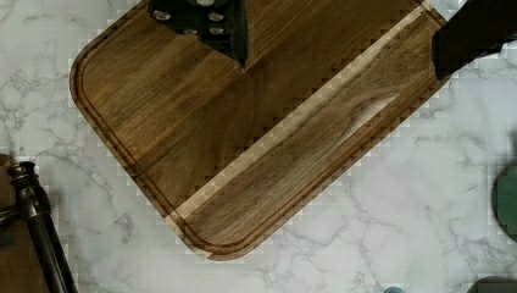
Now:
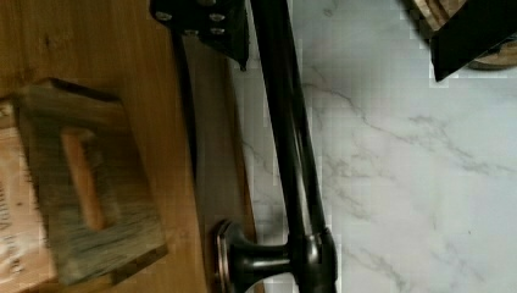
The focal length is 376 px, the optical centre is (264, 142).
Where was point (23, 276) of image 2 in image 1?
out of view
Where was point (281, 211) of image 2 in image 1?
out of view
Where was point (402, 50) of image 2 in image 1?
[178, 255]
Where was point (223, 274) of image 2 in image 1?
out of view
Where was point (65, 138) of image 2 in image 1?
out of view
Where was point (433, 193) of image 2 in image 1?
out of view
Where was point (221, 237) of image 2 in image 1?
out of view
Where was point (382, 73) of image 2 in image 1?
[168, 274]
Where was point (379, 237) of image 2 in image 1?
out of view
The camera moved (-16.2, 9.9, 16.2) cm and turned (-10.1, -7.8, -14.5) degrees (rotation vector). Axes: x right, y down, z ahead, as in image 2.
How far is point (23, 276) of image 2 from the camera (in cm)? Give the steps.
In image 1: out of view, so can't triangulate
Estimated depth: about 14.3 cm
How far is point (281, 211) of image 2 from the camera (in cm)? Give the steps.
In image 1: out of view, so can't triangulate
Estimated depth: about 29.8 cm
